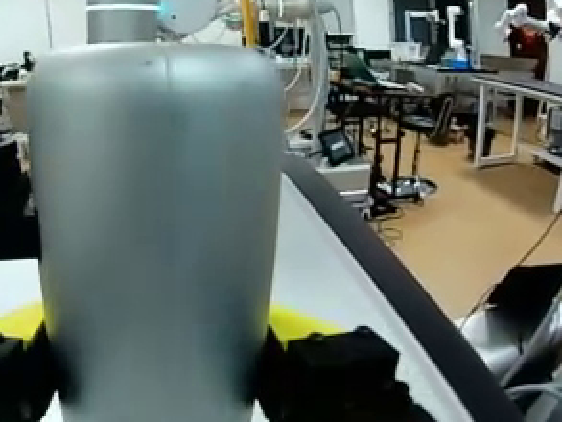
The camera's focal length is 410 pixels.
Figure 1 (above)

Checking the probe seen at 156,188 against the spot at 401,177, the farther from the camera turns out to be the spot at 401,177.
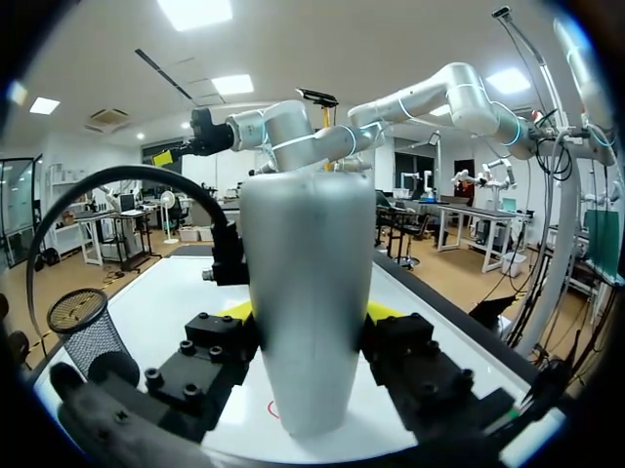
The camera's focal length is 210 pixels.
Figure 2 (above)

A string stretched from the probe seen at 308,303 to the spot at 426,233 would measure 444 centimeters.
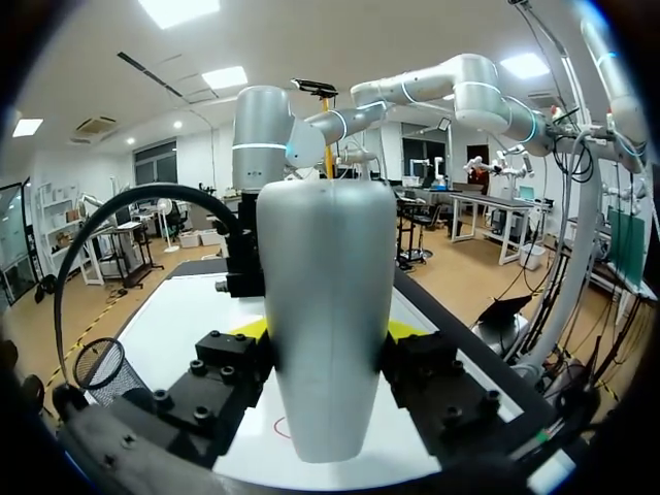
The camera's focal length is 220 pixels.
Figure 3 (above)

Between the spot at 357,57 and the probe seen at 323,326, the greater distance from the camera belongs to the spot at 357,57.
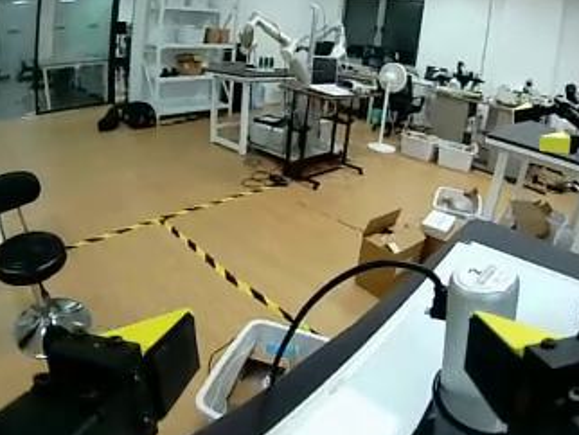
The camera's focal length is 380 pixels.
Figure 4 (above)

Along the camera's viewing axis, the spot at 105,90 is 543 centimeters out.
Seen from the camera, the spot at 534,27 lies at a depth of 373 centimeters.
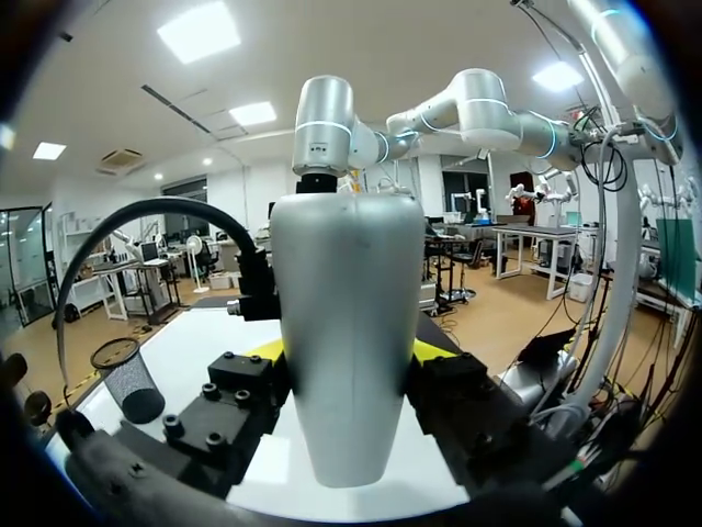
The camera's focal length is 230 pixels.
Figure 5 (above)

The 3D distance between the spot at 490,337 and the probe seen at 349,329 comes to 196 centimeters.
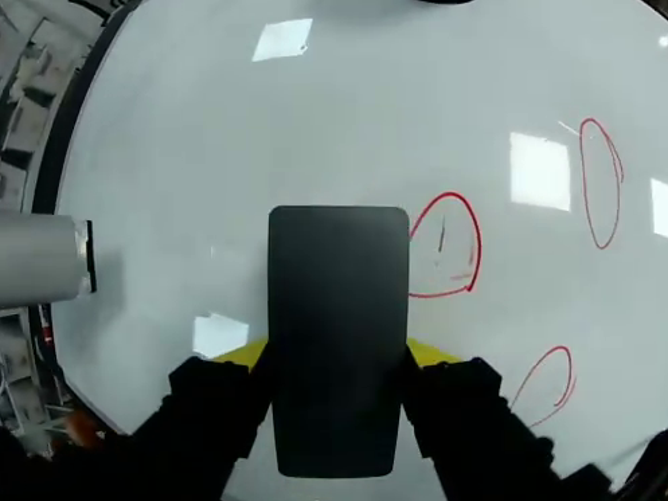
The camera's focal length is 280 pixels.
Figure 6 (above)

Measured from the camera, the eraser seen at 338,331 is 9 centimeters away.
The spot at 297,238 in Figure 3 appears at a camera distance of 7 centimeters.
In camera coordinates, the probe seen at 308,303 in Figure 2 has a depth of 7 centimeters.
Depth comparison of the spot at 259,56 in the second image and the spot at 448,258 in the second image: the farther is the spot at 448,258 in the second image.
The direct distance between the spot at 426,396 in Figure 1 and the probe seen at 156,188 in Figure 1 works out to 29 centimeters.
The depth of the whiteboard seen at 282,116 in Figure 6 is 16 centimeters.
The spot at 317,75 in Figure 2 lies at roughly 243 centimeters from the camera.
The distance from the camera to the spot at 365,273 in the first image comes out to 44 centimeters.
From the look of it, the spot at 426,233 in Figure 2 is 383 centimeters from the camera.
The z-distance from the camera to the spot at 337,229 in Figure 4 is 236 centimeters.
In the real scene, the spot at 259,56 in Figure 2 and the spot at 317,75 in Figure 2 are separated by 96 centimeters, point to point.
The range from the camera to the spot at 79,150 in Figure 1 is 6 centimeters.
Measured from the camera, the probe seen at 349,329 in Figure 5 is 7 centimeters away.
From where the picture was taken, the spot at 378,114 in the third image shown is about 60 centimeters away.
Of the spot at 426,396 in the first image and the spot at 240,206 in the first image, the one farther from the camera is the spot at 426,396 in the first image.
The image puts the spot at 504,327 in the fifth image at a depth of 164 centimeters.
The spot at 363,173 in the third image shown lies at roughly 218 centimeters from the camera.
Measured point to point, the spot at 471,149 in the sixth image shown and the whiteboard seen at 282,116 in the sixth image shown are 11 centimeters apart.
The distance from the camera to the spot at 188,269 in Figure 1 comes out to 7 centimeters.
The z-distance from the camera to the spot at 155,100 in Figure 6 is 19 centimeters.
